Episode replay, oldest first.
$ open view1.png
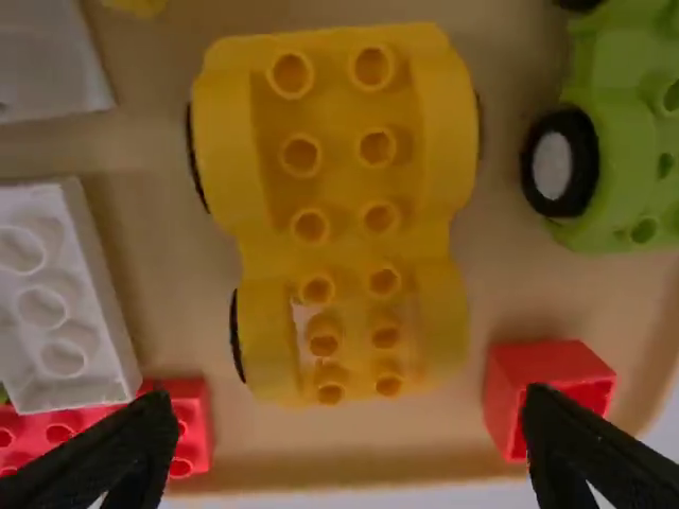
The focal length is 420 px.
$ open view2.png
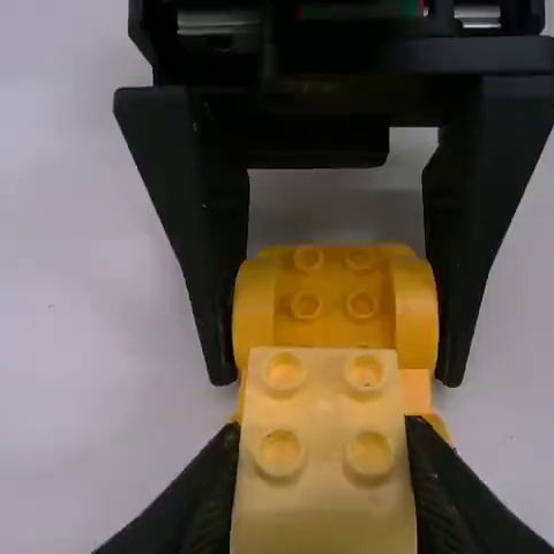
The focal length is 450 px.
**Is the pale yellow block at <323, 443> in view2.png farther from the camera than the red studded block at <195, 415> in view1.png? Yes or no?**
No.

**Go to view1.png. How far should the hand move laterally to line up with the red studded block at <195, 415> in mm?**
Left: 48 millimetres.

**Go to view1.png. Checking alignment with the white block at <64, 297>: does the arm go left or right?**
Left.

